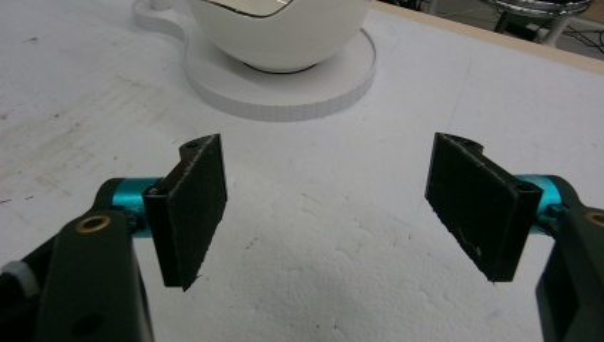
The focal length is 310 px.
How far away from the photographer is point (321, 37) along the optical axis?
20.5cm

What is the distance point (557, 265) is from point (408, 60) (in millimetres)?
250

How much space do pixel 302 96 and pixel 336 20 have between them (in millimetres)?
55

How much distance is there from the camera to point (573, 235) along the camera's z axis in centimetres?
6.6

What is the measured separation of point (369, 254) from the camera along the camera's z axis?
0.162 metres

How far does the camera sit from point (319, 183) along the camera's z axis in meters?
0.191

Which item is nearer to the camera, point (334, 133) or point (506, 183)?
point (506, 183)

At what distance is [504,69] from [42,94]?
39.0 cm

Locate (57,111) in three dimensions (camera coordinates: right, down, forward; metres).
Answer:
(-0.179, -0.043, 0.225)

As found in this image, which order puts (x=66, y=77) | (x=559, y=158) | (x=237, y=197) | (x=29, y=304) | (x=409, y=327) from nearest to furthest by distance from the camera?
(x=29, y=304) → (x=409, y=327) → (x=237, y=197) → (x=559, y=158) → (x=66, y=77)

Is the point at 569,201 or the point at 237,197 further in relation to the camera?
the point at 237,197

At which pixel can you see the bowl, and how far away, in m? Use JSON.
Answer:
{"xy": [278, 27], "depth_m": 0.190}

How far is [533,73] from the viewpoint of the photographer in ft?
0.910

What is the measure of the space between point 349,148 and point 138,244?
0.454 feet

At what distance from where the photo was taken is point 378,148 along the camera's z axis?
0.211 metres

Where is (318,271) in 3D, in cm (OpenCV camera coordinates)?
(0.8, 5.1, 15.6)

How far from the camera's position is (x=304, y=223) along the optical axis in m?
0.173

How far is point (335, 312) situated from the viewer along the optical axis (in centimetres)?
14.3
